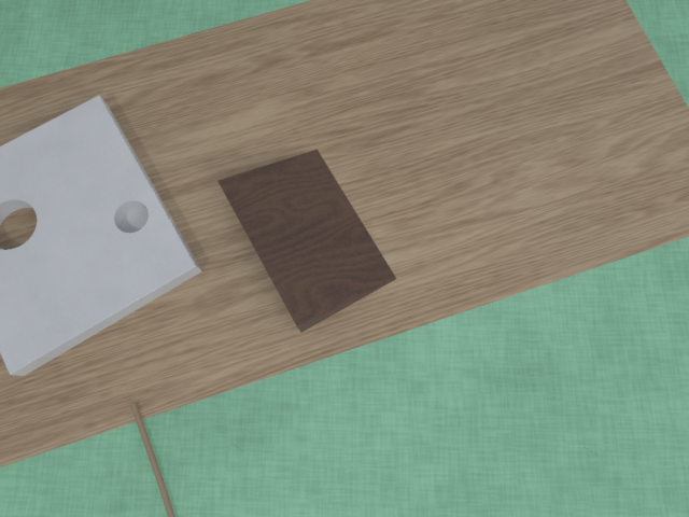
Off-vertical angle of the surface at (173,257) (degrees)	90 deg
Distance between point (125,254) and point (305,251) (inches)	4.0 inches
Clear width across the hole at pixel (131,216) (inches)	0.8 inches
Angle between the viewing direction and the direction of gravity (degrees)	16 deg
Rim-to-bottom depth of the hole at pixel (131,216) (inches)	0.4 inches
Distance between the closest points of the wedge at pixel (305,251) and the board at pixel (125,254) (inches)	1.3 inches
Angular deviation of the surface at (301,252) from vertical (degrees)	70 deg
